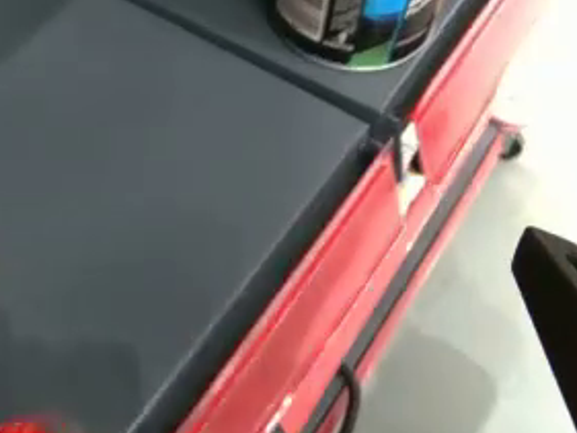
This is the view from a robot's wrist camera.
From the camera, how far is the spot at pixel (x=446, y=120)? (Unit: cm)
About 29.7 cm
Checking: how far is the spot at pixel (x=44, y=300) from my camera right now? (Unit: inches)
About 8.2 in
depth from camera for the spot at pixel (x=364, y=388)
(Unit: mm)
About 1149 mm
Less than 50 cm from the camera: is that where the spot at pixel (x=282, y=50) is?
Yes
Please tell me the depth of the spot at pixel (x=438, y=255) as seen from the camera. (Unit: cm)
About 126.3 cm
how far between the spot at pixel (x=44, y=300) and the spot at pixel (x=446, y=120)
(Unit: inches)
About 7.1 in
